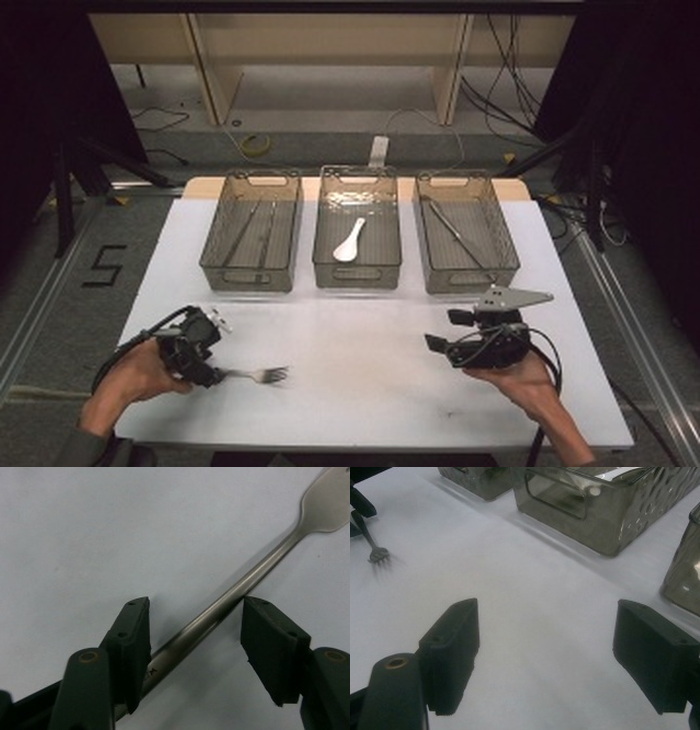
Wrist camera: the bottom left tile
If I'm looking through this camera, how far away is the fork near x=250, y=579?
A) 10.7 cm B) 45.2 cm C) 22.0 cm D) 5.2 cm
A
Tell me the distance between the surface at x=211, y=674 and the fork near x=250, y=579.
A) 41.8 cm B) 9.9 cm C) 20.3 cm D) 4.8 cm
D
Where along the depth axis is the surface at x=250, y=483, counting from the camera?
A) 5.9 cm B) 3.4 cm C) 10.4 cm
C
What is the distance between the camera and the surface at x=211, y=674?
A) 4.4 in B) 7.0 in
A
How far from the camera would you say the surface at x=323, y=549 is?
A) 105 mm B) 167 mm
A
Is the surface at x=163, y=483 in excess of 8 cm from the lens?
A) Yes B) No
A
